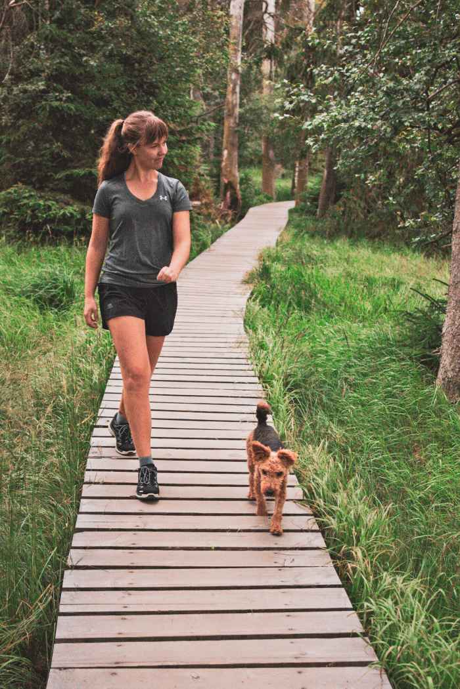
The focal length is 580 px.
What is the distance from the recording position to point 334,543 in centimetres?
339

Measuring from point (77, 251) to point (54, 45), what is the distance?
180 inches

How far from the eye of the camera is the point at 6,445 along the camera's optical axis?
15.8 ft

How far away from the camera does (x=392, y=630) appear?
2.60 m

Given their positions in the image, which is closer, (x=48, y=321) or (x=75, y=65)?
(x=48, y=321)

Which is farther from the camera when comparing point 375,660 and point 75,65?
point 75,65

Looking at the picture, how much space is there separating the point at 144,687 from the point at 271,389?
11.1ft

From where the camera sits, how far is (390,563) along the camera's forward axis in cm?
318

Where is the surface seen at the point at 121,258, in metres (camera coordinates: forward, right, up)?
(3.43, -0.64, 0.51)

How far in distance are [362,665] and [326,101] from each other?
24.1 ft

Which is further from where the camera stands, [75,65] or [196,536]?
[75,65]

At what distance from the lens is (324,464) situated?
13.2 feet

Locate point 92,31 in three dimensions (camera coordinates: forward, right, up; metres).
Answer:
(11.87, -2.79, 6.38)

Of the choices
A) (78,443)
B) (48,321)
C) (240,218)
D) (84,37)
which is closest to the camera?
(78,443)

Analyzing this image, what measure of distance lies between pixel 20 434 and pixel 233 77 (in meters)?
18.2

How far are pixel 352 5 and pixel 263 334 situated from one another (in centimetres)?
1221

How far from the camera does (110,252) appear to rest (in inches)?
139

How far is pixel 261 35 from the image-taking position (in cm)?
2861

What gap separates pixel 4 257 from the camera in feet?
33.4

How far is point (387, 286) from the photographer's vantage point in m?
9.59

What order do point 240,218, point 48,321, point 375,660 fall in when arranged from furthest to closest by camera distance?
point 240,218
point 48,321
point 375,660

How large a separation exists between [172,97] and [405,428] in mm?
10624

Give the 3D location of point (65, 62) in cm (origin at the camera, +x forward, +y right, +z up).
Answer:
(1170, -331, 568)
